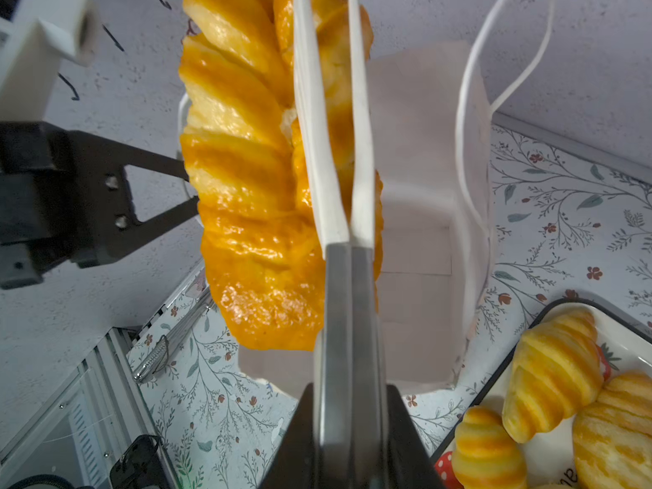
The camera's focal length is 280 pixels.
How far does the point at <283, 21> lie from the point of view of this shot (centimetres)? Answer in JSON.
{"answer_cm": 10.7}
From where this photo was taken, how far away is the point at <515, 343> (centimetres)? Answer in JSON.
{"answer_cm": 32.6}
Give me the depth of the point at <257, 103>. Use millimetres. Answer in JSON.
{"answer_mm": 110}
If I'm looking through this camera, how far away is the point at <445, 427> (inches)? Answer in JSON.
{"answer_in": 12.8}
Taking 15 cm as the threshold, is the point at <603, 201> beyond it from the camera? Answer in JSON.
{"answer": true}
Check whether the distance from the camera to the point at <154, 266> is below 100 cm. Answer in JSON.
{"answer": true}
